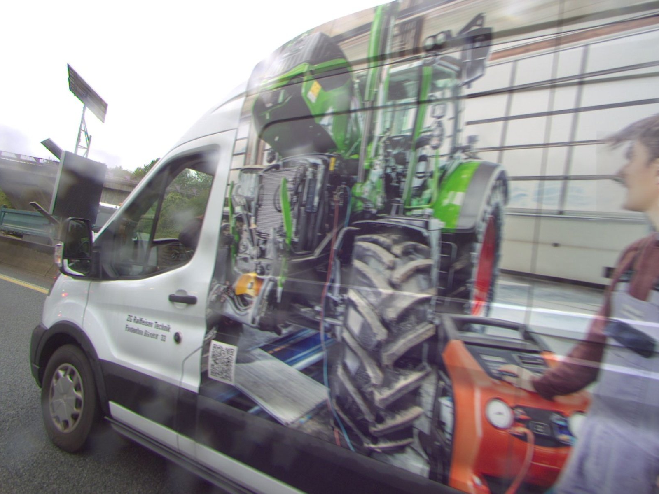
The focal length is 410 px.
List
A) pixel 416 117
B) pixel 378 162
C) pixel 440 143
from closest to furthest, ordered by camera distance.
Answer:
pixel 416 117 → pixel 440 143 → pixel 378 162

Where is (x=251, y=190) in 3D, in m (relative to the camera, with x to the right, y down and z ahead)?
(-0.39, -0.28, 2.09)

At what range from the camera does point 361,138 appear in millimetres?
1657

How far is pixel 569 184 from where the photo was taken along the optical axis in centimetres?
115

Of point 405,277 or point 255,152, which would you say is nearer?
point 405,277

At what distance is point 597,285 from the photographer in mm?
1227

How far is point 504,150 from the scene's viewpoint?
49.3 inches

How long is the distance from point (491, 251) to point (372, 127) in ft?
2.51

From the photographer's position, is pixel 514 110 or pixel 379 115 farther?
pixel 379 115

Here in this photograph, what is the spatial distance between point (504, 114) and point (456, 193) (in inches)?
15.5

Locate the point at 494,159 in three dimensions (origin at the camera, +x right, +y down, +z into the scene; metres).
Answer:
(0.52, -0.26, 1.26)

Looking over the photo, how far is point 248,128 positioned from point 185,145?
52cm

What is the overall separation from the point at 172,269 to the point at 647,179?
7.16 feet

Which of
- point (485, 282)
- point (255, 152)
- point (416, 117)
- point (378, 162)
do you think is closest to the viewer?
point (485, 282)

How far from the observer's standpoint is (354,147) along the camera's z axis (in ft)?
5.36

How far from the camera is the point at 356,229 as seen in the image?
5.15 feet

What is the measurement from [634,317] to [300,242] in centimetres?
126

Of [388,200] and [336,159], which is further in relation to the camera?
[336,159]

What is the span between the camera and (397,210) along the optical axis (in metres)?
1.54

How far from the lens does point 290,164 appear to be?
6.29ft

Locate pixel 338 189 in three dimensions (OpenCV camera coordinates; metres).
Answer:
(0.04, -0.23, 1.70)

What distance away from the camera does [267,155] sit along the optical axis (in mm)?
2052

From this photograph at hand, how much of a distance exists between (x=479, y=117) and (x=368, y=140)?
0.43m
